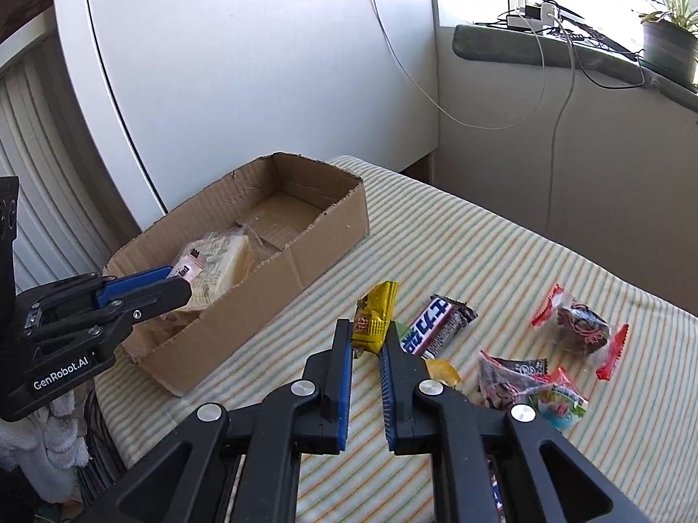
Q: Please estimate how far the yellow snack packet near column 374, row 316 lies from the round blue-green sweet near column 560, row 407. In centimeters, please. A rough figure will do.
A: Best guess: 15 cm.
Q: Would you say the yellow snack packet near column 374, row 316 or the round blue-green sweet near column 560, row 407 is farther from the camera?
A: That's the round blue-green sweet.
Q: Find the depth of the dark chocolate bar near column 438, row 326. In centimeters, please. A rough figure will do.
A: Roughly 20 cm from the viewpoint.
